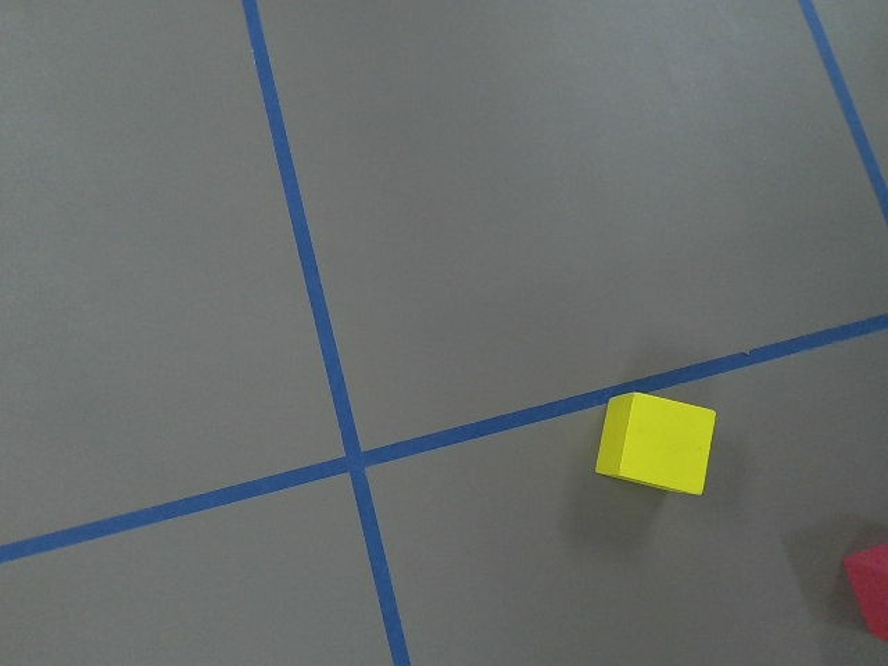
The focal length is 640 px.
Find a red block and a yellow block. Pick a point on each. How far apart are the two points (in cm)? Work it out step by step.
Red block: pixel (867, 568), depth ~ 38.9 cm
Yellow block: pixel (655, 437), depth ~ 36.8 cm
Gap across the image ~ 16.0 cm
Depth gap = 38.9 - 36.8 = 2.1 cm
Total distance = sqrt(gap across the image**2 + depth gap**2) = sqrt(16.0**2 + 2.1**2) = 16.1 cm
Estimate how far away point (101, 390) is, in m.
0.410
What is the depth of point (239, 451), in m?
0.407
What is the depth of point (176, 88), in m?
0.443
